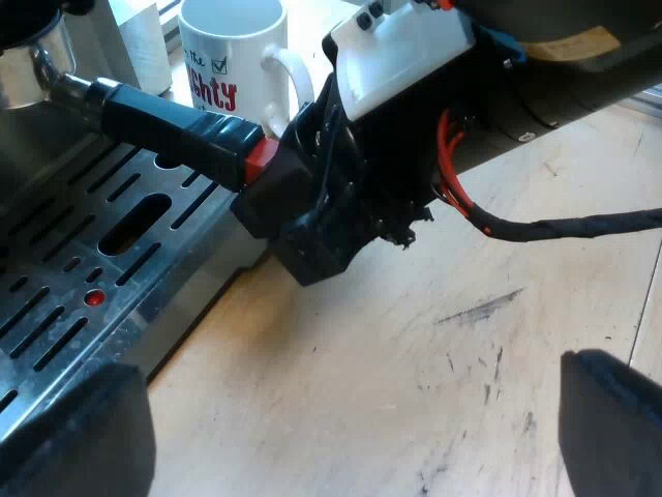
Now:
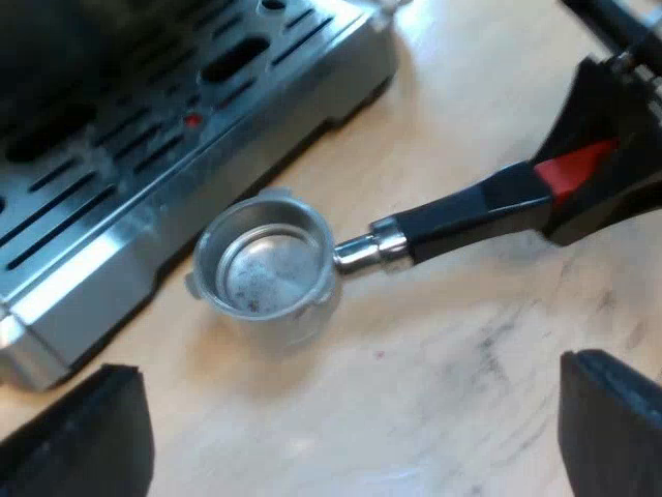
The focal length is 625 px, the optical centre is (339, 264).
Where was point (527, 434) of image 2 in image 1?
out of view
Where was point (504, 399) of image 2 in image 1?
out of view
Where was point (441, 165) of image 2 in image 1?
[354, 298]
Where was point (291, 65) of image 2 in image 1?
[194, 225]
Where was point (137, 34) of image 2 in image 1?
[26, 207]
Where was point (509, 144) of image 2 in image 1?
[416, 268]
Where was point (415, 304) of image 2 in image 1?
[349, 457]
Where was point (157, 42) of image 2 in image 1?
[50, 214]
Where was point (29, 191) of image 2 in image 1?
out of view
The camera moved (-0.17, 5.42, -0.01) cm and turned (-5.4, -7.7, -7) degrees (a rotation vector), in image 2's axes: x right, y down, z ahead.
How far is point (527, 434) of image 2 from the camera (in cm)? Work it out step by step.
Same point in image 1: out of view, so can't triangulate
Depth ~ 31.5 cm
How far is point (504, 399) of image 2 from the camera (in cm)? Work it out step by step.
Same point in image 1: out of view, so can't triangulate
Depth ~ 32.5 cm
